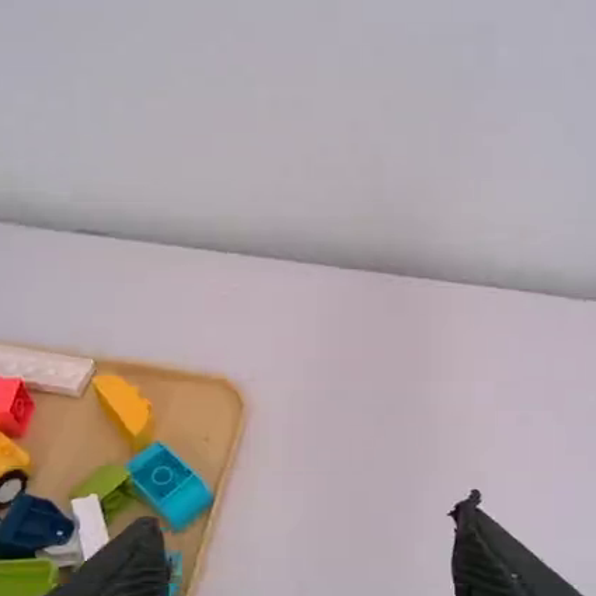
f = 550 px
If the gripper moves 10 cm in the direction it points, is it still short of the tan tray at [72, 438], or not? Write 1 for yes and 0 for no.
1

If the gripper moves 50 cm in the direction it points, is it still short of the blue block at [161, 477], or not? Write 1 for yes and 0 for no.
0

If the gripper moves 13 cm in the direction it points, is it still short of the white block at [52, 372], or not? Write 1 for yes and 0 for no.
1

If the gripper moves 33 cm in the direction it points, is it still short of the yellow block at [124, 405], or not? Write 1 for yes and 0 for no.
0

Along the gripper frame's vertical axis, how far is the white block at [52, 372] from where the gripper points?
It's 13.8 cm down.

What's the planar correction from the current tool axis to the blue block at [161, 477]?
The gripper should go 9.7 cm left and 16.9 cm down.

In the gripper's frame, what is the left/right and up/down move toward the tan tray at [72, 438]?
The sideways and vertical offset from the gripper's axis to the tan tray at [72, 438] is 17.3 cm left and 16.8 cm down.

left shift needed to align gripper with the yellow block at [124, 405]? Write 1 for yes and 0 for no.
1

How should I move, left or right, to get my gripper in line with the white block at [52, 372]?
Going by the photo, left.

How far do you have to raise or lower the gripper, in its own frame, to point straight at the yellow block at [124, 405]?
It's 13.8 cm down in the gripper's frame.

